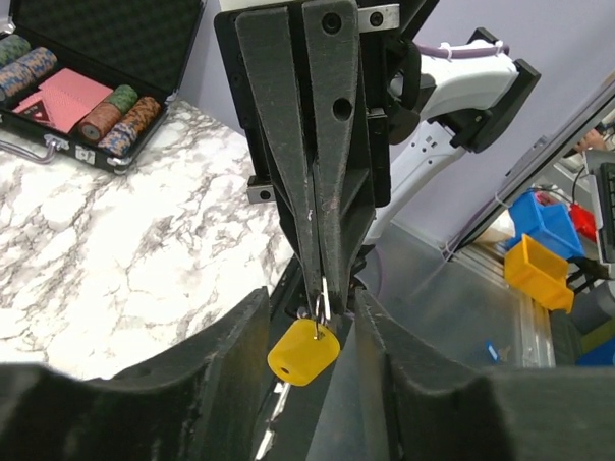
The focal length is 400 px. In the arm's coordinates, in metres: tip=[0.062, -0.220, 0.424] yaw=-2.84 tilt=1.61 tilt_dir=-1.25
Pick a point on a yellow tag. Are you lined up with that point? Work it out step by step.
Yellow tag: at (299, 356)
Going straight down, the gripper lands at: (306, 305)
Offset right in the image: about 0.007 m
Offset up in the image: about -0.008 m
Image right, in the arm's axes = (cos(yaw), sin(yaw)) = (cos(-2.84), sin(-2.84)) = (-0.955, -0.297)
Image up, in the arm's axes = (-sin(yaw), cos(yaw)) = (0.297, -0.955)
Move = offset right * image right + offset up * image up = 0.007 * (-0.955, -0.297) + (-0.008) * (0.297, -0.955) = (-0.009, 0.006) m
New position = tip + move = (0.062, -0.220) + (-0.009, 0.006) = (0.053, -0.214) m
Length of the move = sqrt((-0.009)^2 + 0.006^2) = 0.011 m
Lined up (within 0.02 m)? 0.011 < 0.02, so yes
